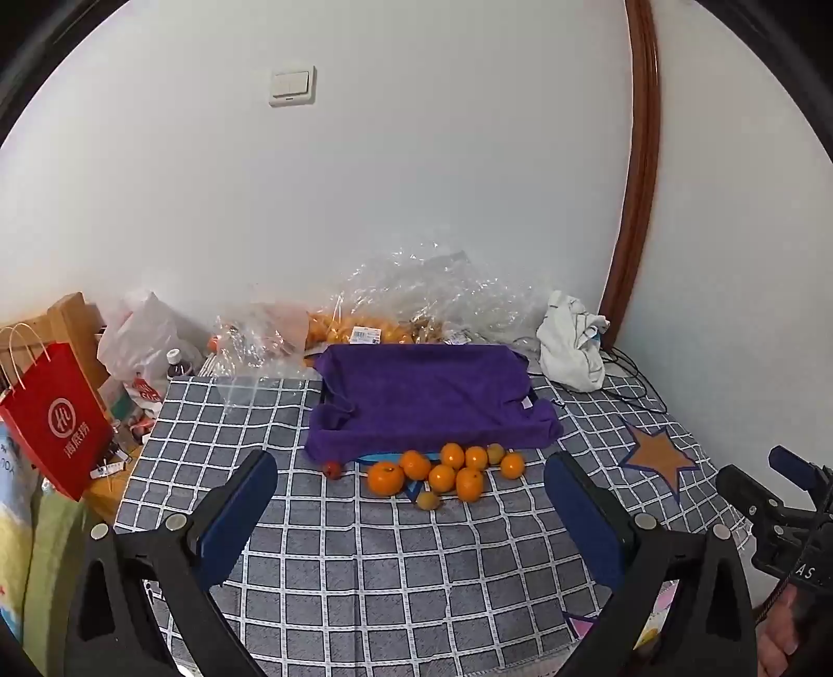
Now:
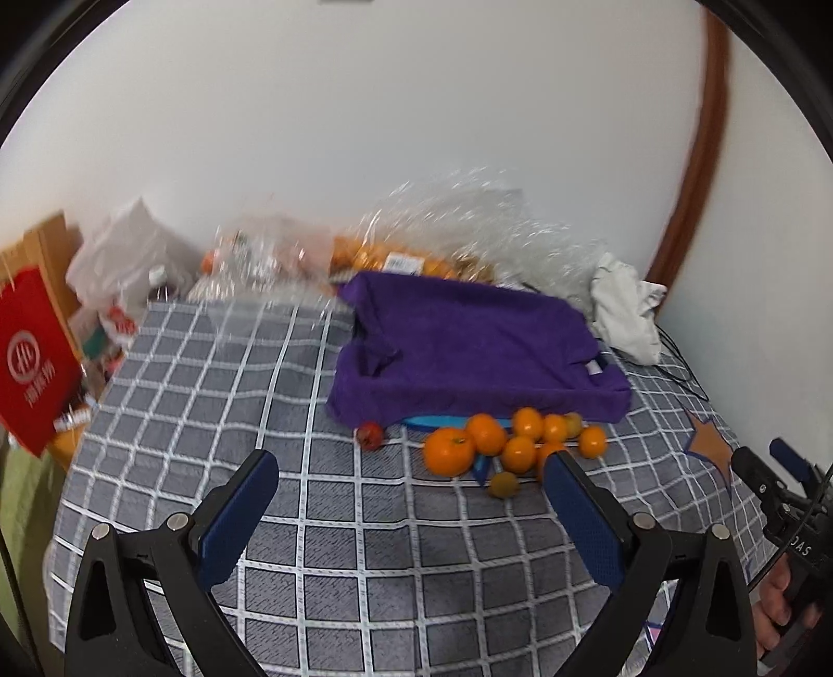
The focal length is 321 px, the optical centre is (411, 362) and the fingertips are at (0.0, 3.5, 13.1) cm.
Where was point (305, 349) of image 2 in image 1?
[290, 410]
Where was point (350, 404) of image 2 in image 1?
[318, 450]
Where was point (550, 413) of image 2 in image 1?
[472, 446]
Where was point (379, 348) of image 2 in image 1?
[340, 407]
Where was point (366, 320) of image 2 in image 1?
[332, 386]
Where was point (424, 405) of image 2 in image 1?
[371, 447]
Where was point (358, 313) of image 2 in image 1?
[325, 381]
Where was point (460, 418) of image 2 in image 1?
[400, 454]
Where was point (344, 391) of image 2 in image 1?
[314, 441]
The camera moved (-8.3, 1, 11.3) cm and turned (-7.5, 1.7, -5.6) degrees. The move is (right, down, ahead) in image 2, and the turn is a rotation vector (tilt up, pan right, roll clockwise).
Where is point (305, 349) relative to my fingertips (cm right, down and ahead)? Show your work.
Same point in image 1: (290, 410)
Lens distortion: too large to triangulate
Depth ≈ 33.2 cm
Right of the camera ≈ -11.4 cm
Down from the camera ≈ -1.3 cm
Offset = (right, down, depth) - fingertips = (-11.4, -1.3, 33.2) - (0.0, 3.5, 13.1) = (-11.4, -4.8, 20.1) cm
Between the fingers? no
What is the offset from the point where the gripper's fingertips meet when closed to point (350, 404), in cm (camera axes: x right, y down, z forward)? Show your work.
Same point in image 1: (318, 450)
Lens distortion: too large to triangulate
Depth ≈ 27.6 cm
Right of the camera ≈ -5.4 cm
Down from the camera ≈ 3.7 cm
Offset = (right, down, depth) - fingertips = (-5.4, 3.7, 27.6) - (0.0, 3.5, 13.1) = (-5.4, 0.2, 14.5) cm
Between the fingers? no
